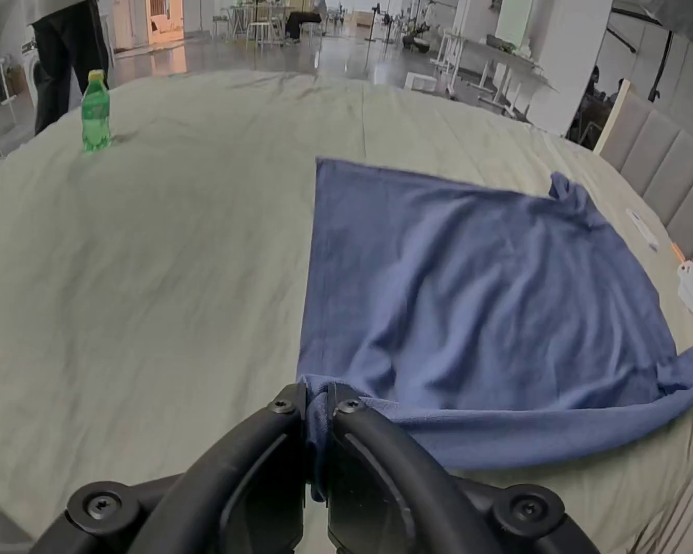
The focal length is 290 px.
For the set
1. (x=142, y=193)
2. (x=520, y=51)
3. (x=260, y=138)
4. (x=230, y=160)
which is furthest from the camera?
(x=520, y=51)

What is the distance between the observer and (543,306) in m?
0.31

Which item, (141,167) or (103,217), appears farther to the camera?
(141,167)

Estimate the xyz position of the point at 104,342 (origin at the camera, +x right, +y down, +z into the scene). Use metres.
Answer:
(-0.206, 0.061, 0.193)

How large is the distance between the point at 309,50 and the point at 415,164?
4.85 m

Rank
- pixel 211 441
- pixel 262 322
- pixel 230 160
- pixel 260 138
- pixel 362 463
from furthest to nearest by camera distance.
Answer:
1. pixel 260 138
2. pixel 230 160
3. pixel 262 322
4. pixel 211 441
5. pixel 362 463

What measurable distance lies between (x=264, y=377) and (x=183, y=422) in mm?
71

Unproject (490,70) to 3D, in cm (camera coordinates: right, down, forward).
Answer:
(245.4, -329.4, 369.7)

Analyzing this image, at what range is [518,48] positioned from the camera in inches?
95.72

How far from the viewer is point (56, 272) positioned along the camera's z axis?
0.22 m

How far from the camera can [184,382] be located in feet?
0.64

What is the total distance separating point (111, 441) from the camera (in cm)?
14.8

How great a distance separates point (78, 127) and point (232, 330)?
75.1 centimetres

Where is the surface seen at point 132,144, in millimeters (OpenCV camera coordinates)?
(-390, -242, 408)

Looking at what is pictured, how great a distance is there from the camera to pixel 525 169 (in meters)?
0.56

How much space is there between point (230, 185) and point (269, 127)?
8.08 inches

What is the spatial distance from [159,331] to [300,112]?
1.727ft

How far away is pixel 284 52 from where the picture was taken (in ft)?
11.72

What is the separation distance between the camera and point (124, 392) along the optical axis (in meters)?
0.17

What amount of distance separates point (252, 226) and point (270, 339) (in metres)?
0.14

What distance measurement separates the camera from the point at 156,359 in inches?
7.82

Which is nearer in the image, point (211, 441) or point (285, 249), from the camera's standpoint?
point (211, 441)

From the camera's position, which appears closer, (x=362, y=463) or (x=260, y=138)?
(x=362, y=463)
